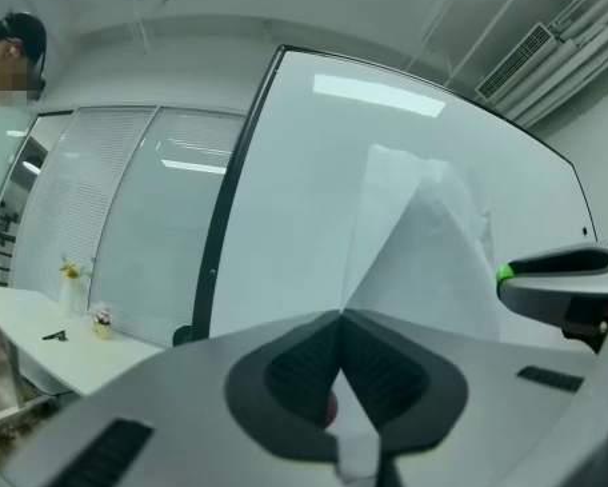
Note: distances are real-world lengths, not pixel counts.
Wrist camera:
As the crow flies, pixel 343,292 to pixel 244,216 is 13.8 centimetres.
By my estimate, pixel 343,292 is 21.6 centimetres from the camera.
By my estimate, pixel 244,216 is 22.8 centimetres from the camera.
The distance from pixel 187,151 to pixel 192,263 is 75.4 centimetres.
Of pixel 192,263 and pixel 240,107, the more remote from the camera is pixel 240,107.
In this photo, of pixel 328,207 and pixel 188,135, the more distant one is pixel 188,135.
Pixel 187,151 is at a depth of 123.1 centimetres.
